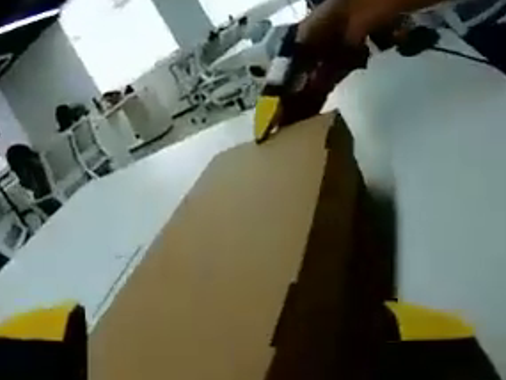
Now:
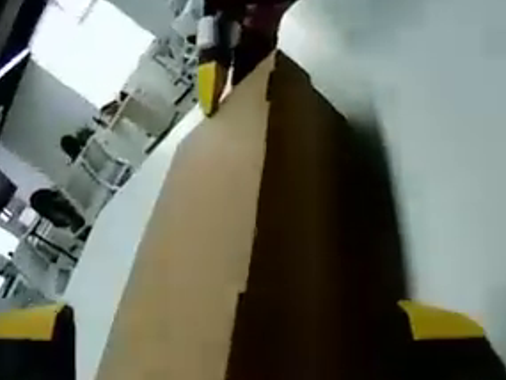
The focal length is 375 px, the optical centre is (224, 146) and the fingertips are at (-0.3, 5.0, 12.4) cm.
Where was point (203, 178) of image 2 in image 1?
[239, 194]
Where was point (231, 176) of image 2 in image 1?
[274, 201]
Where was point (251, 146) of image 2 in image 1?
[302, 181]
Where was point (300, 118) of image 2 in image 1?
[343, 172]
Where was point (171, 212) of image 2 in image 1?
[199, 213]
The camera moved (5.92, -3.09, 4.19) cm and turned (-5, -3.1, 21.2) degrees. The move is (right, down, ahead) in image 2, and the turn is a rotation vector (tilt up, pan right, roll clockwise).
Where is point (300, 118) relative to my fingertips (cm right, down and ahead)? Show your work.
Same point in image 1: (343, 172)
Lens distortion: small
Corrected for the turn = (343, 172) rotated by (5, 3.1, -21.2) degrees = (361, 91)
Shift in x = 361 - 300 = 61 px
Pixels from centre = 361 - 224 = 137 px
Depth = (focal length * move right - pixels from centre * move ahead) / shift = (375 * 5.92 - 137 * 4.19) / 61 = (2220 - 574.03) / 61 = 1645.97 / 61 = 27.0 cm
Right of the camera = (x - centre x) * depth / focal length = (300 - 224) * 27.0 / 375 = 5.5 cm
Down from the camera = (y - centre y) * depth / focal length = (118 - 146) * 27.0 / 375 = -2.0 cm
From the fingertips = (right, down, depth) - fingertips = (5.5, -2.0, 27.0) - (-0.3, 5.0, 12.4) = (5.8, -7.0, 14.6) cm
Would closing now pinch that exact spot? no
